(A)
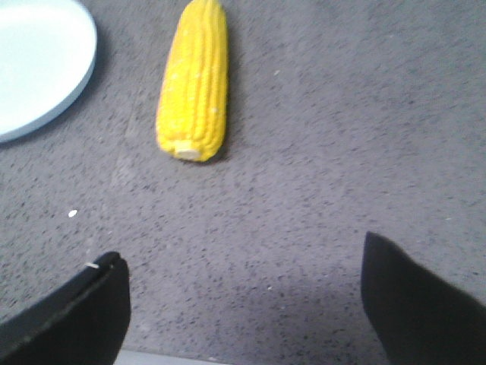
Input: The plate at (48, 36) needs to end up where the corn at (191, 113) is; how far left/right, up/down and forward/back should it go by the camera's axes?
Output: Right by 15.0 centimeters, down by 8.9 centimeters, back by 9.5 centimeters
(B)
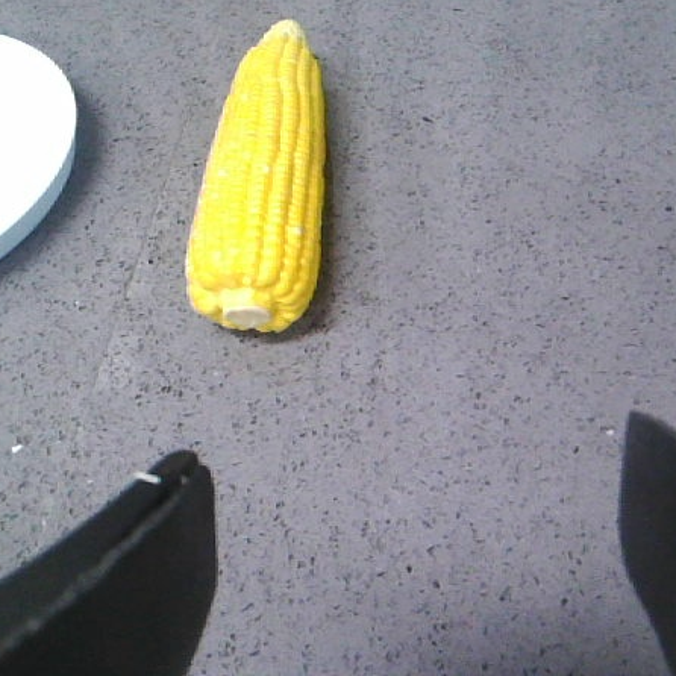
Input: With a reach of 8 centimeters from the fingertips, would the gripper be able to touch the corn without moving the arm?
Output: No
